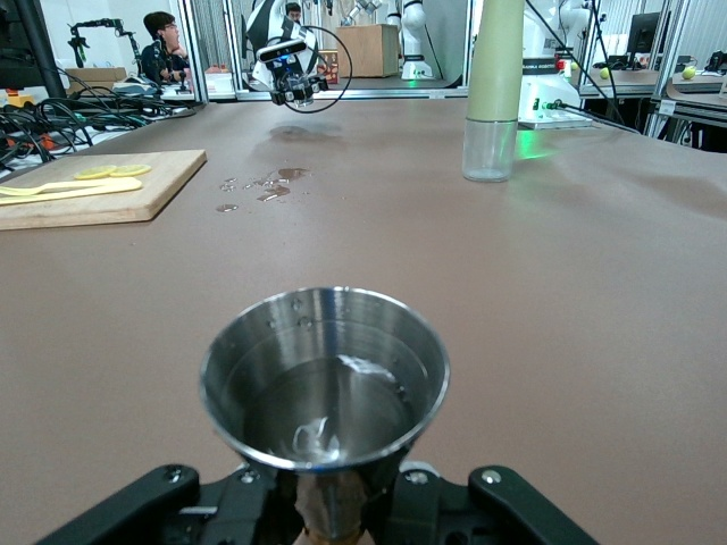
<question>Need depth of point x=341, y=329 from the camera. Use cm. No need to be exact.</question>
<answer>12 cm.</answer>
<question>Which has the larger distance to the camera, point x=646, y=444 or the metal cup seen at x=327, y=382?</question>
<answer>Point x=646, y=444.</answer>
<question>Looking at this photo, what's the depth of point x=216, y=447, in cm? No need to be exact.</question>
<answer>21 cm.</answer>
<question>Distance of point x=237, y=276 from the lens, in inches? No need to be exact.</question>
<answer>15 in.</answer>
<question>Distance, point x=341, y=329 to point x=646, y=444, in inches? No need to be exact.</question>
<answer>7 in.</answer>
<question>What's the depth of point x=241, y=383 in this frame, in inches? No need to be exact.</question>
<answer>4 in.</answer>
